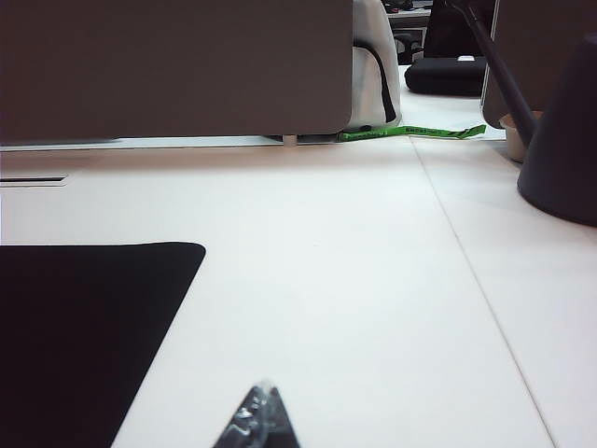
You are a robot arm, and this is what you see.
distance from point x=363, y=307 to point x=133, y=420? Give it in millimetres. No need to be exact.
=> about 182 mm
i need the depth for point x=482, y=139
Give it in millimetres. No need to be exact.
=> about 689 mm
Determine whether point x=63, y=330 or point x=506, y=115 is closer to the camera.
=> point x=63, y=330
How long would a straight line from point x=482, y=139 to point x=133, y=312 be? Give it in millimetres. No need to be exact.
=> about 585 mm
